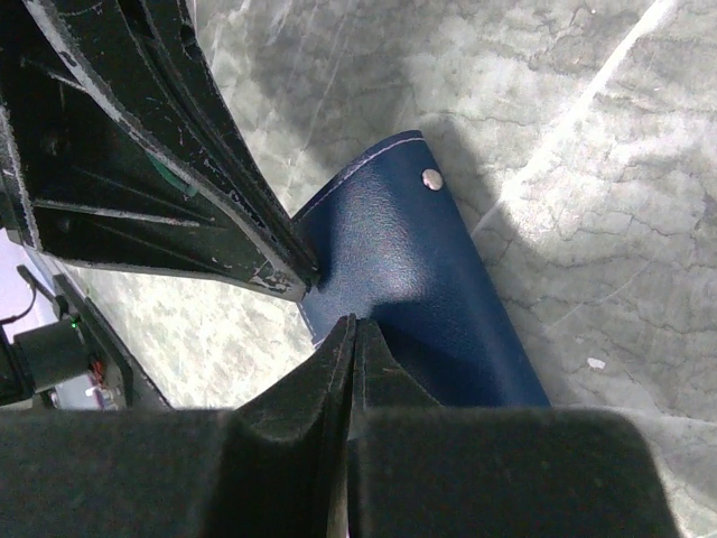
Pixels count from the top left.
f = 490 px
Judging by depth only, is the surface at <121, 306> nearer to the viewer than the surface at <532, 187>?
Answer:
No.
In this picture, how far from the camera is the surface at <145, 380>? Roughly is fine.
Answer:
45 centimetres.
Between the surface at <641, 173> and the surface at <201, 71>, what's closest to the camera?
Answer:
The surface at <641, 173>.
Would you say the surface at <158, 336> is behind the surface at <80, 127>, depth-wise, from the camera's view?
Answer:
Yes.
